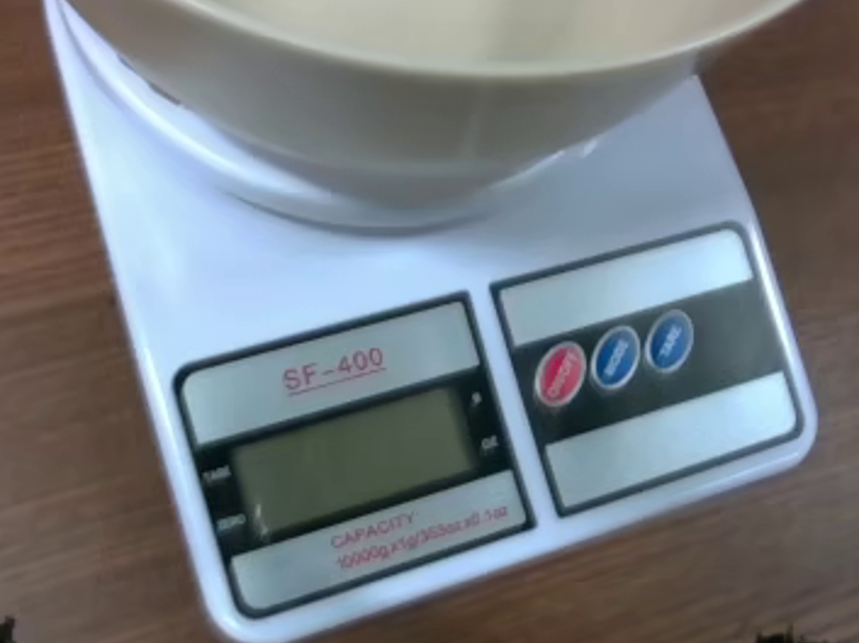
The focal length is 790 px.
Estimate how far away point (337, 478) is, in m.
0.17
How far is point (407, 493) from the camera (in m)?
0.17
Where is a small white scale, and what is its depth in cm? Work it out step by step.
Location: (448, 395)
Edges: (127, 327), (727, 148)
Span in the image = √((727 - 127)² + (327 - 148)²) = 626 px
Physical span ≈ 15.0 cm
Depth = focal length × physical span / span in the image = 790 × 15.0 / 626 = 18.9 cm
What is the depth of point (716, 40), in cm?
10.5
